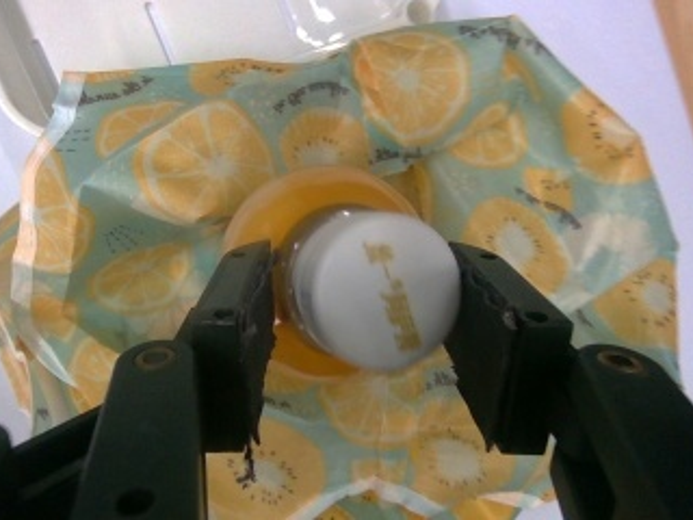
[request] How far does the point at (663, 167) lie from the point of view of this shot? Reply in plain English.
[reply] The point at (663, 167) has a depth from the camera of 30.5 cm.
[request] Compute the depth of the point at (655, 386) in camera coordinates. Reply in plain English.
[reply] Along the camera's viewing axis, the point at (655, 386) is 6.6 cm out.
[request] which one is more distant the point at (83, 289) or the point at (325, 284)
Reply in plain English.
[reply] Measured from the camera, the farther of the point at (83, 289) and the point at (325, 284) is the point at (83, 289).
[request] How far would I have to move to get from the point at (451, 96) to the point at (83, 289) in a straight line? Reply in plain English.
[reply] The distance separating the point at (451, 96) and the point at (83, 289) is roughly 17.6 cm.
